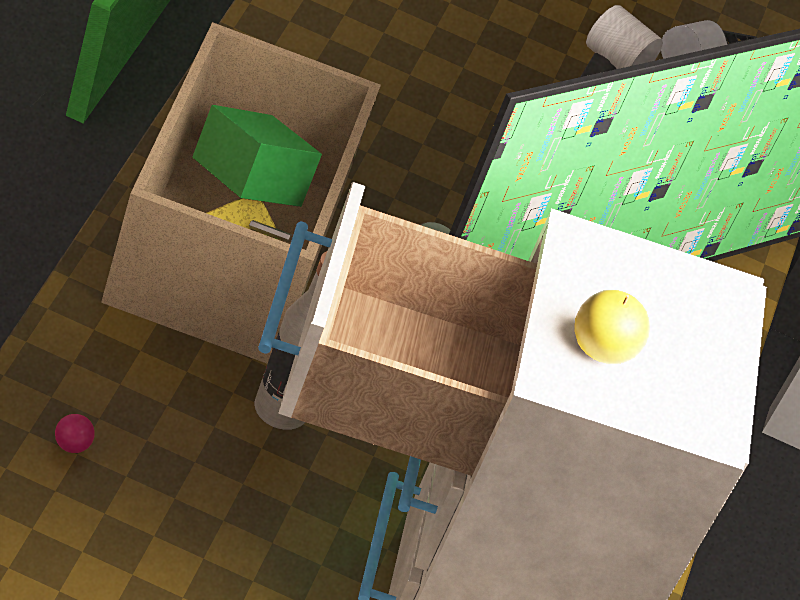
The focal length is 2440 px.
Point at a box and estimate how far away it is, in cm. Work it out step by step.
Position in the image: (256, 156)
Endpoints: (200, 135), (312, 177)
Size in pixels = sqrt((312 - 200)**2 + (177 - 135)**2) = 120 px
Real size ~ 13.4 cm
Distance = focal length * real size / size in pixels = 2440 * 13.4 / 120 = 272.5 cm
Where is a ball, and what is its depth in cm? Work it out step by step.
Position in the image: (74, 433)
Endpoints: (55, 433), (94, 433)
Size in pixels = 94 - 55 = 39 px
Real size ~ 3.9 cm
Distance = focal length * real size / size in pixels = 2440 * 3.9 / 39 = 244.0 cm
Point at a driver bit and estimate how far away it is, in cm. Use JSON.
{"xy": [270, 231], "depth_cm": 262.2}
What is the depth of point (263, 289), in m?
2.555
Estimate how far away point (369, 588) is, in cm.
235.2
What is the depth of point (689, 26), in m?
2.953
